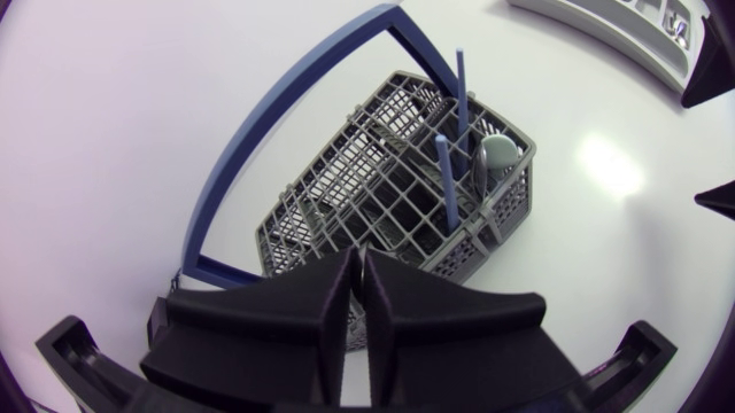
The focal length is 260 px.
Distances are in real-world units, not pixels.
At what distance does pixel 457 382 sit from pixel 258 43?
571 millimetres

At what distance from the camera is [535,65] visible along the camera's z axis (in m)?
0.26

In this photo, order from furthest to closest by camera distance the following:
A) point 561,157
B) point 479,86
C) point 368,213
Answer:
point 479,86
point 561,157
point 368,213

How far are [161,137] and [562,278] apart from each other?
69.9 cm

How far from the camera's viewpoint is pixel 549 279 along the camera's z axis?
17.7 cm

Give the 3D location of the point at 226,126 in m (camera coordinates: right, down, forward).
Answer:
(-0.290, -0.135, 0.520)

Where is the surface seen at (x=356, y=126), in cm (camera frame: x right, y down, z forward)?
(0.0, -5.3, 22.3)

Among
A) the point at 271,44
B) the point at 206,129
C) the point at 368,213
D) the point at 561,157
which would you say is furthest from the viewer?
the point at 206,129

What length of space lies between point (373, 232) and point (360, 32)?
0.401ft

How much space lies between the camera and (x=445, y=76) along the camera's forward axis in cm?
15.4

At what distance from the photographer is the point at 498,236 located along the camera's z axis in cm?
19.0

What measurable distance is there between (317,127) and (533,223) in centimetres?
39.6

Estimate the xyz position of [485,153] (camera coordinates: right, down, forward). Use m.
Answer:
(0.068, -0.018, 0.125)

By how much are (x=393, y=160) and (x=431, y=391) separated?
0.16 m

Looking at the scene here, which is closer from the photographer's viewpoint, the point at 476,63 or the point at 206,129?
the point at 476,63

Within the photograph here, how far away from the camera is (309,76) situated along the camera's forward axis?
118 millimetres

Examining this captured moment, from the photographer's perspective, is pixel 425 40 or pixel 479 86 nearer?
pixel 425 40

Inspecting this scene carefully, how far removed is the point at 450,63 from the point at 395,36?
268mm

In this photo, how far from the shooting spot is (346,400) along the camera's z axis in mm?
237

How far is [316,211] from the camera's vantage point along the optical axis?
0.713 feet

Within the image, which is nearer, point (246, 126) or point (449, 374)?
point (449, 374)

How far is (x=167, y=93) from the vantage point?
1.327 ft

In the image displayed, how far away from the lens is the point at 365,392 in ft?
0.76
